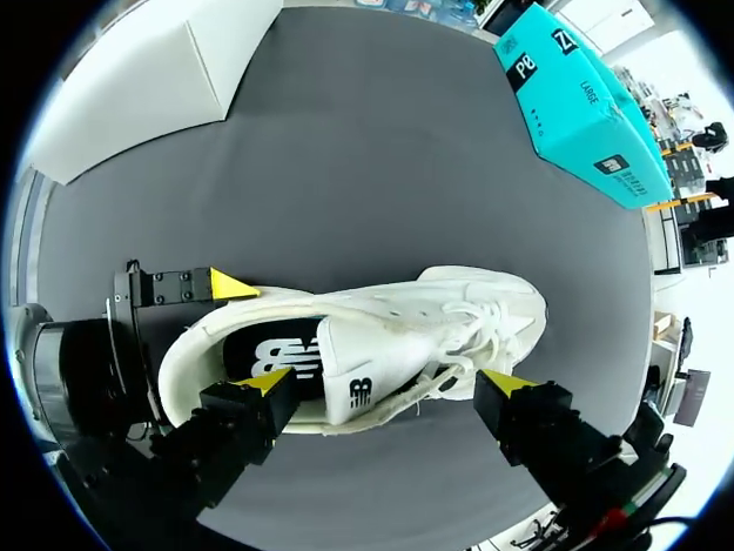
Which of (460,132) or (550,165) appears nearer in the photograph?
(460,132)

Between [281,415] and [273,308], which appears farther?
[273,308]

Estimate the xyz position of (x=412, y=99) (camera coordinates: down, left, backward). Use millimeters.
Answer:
(-204, -48, -229)

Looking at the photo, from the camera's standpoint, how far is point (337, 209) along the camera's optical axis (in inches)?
8.10

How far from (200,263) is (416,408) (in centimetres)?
23.7

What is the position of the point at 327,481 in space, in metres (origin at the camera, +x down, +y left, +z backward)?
(0.207, 0.046, -0.184)

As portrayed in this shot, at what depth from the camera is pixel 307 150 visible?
20.5 cm

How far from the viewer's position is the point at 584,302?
258 millimetres

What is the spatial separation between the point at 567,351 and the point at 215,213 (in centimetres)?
44.8

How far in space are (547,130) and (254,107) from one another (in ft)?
1.20

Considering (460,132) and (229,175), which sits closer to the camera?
(229,175)

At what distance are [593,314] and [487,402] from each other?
1.161 feet

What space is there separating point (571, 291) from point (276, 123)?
412 millimetres

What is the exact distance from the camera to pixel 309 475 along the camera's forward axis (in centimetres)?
18.2

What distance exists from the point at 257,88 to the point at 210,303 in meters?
0.23

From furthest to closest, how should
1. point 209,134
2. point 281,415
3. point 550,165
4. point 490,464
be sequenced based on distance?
point 550,165 > point 490,464 > point 209,134 > point 281,415

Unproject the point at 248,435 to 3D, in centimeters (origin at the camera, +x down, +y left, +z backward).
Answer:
(5.2, 4.1, -6.2)

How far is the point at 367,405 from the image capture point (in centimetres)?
10.7

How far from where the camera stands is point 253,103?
19.7cm

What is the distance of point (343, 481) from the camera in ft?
0.61

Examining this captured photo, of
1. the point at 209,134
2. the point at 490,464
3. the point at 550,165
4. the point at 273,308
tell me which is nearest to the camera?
the point at 273,308

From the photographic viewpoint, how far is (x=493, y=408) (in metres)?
0.08

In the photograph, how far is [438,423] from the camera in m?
0.21
